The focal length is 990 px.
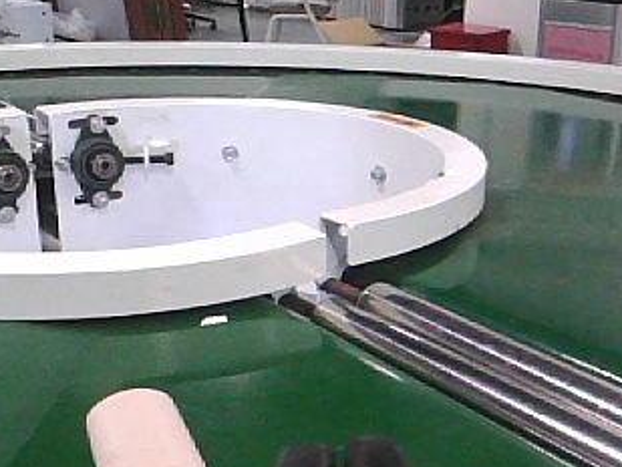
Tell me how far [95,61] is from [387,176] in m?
0.80

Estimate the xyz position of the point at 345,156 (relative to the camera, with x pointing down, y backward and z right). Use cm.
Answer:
(-8.8, -113.0, 3.9)

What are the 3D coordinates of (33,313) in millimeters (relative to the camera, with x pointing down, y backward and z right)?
(51, -637, -177)

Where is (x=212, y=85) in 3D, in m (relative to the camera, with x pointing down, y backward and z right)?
(-0.233, -1.579, -0.155)

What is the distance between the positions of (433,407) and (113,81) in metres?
1.18

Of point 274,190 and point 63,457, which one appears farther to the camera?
point 274,190

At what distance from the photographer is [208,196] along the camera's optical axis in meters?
1.19

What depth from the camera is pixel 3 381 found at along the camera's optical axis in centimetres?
56.6

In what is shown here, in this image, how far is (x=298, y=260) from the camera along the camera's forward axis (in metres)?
0.69

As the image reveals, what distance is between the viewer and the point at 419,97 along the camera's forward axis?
1.48 m

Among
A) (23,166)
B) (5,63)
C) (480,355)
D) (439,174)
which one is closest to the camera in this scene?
(480,355)

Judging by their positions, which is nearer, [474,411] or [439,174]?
[474,411]

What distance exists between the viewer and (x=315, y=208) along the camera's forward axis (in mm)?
1154

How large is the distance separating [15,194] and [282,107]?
318mm

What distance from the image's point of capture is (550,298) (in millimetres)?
704

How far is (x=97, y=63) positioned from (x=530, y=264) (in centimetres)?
111.7

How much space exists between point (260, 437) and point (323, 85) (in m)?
1.12

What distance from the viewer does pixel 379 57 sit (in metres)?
1.70

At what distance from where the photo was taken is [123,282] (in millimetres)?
640

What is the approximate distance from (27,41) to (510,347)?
5.502 ft

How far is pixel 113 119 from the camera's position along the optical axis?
1168 millimetres

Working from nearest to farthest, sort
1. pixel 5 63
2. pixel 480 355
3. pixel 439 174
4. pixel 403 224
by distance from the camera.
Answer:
1. pixel 480 355
2. pixel 403 224
3. pixel 439 174
4. pixel 5 63

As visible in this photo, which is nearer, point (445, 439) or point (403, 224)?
point (445, 439)
